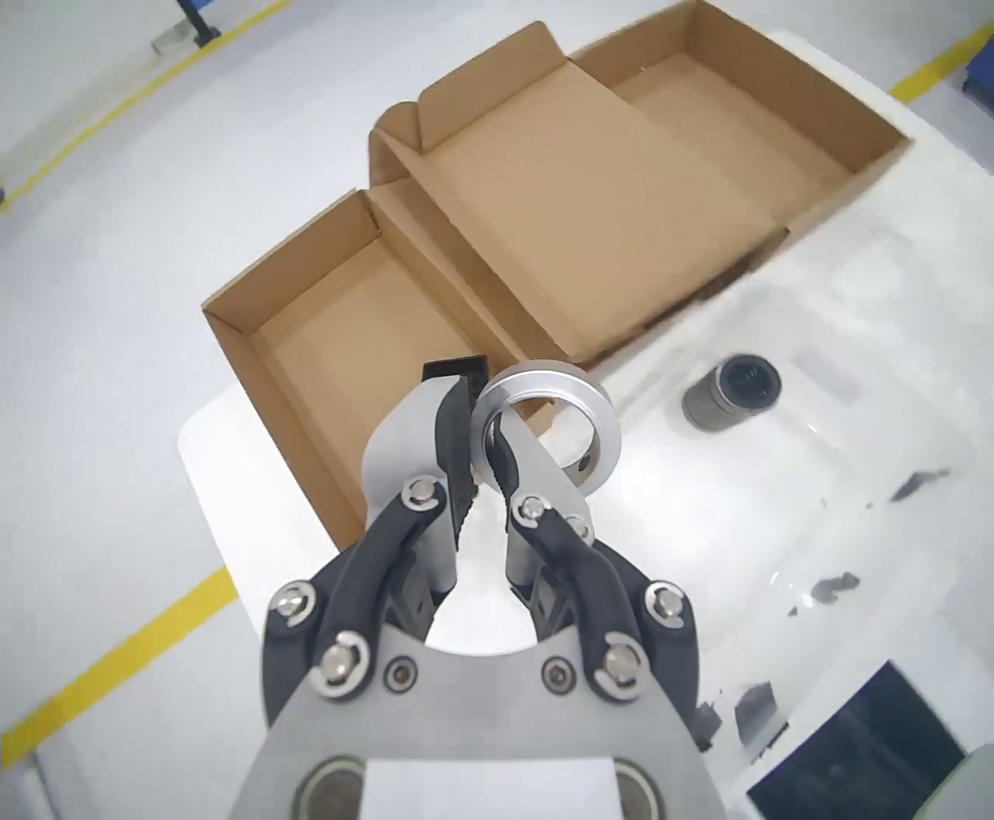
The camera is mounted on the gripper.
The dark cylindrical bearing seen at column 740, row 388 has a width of 4.8 cm.
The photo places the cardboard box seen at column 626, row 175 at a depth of 35.1 cm.
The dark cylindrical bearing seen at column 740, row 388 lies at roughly 28.1 cm from the camera.
